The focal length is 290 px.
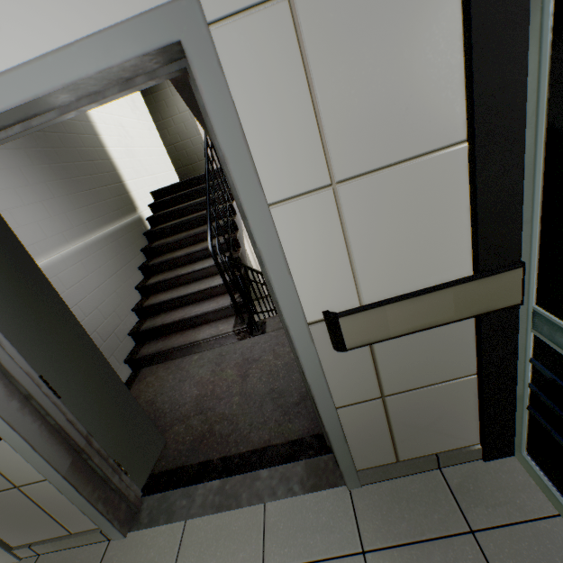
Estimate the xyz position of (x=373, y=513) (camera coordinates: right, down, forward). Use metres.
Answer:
(0.47, 1.19, 1.49)

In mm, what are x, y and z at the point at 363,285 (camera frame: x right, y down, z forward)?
(315, 14, 1106)

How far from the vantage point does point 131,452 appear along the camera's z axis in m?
1.99

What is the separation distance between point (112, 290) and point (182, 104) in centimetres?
470

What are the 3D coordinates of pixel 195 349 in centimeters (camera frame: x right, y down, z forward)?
(-98, 78, 331)

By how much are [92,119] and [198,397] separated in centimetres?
414

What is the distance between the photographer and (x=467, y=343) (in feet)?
4.06

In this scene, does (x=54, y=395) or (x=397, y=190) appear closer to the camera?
(x=397, y=190)

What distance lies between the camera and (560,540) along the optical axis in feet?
3.95

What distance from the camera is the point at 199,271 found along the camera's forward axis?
12.7ft

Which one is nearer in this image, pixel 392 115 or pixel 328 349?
pixel 392 115

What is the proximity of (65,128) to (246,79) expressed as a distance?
153 inches

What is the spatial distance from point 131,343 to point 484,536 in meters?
3.56

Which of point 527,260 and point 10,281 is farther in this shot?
point 10,281

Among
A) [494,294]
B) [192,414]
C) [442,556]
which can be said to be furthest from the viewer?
[192,414]

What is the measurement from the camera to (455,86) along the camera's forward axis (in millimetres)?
838

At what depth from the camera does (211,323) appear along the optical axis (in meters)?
3.46

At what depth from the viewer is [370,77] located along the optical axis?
82cm

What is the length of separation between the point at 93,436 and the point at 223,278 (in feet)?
5.49

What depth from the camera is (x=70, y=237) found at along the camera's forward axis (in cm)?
309

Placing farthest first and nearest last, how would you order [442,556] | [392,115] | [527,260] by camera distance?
[442,556]
[527,260]
[392,115]

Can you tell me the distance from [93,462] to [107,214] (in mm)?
3118

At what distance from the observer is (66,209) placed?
10.3ft
